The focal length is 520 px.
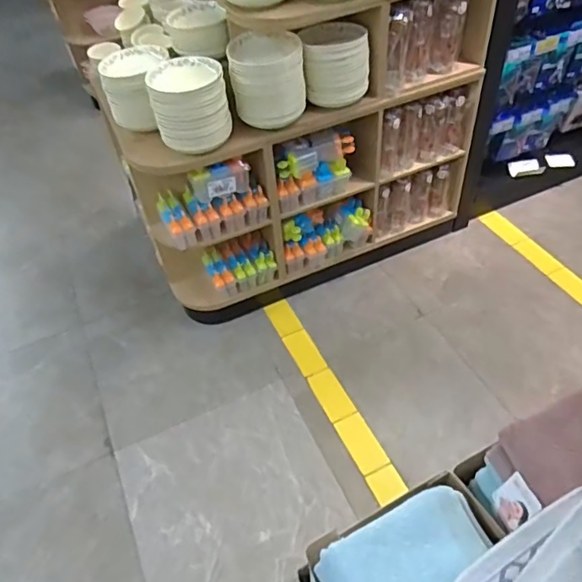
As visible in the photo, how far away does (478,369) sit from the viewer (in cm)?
199.6

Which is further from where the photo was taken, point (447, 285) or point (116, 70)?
point (447, 285)

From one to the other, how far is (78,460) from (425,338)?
4.206 feet

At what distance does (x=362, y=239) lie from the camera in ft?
7.025

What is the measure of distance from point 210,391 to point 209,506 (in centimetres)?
43.2

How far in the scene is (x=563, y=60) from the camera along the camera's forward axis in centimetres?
205.6

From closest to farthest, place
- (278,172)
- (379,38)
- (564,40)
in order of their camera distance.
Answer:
(379,38) < (278,172) < (564,40)

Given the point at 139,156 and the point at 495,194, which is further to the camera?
the point at 495,194

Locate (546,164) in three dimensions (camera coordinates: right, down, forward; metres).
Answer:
(1.219, -0.600, 2.478)

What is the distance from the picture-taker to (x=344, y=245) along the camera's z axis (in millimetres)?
2131

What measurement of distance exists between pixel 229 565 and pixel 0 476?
831 mm

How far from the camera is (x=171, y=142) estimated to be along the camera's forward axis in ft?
5.131

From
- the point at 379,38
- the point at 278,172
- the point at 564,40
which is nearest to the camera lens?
the point at 379,38

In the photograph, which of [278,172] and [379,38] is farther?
[278,172]

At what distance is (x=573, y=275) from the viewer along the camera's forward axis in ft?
7.022

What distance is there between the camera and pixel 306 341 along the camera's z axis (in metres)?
2.048

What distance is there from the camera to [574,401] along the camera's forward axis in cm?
58.2

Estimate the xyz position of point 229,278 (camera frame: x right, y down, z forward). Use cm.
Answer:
(-23.4, -4.7, 198.9)

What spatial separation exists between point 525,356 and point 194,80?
4.931 feet

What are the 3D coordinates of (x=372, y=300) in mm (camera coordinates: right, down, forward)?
(339, 40, 2164)

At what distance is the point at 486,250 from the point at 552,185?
65.9 cm

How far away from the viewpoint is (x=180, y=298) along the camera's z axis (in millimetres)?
2097

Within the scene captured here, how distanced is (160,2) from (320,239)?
104.5cm
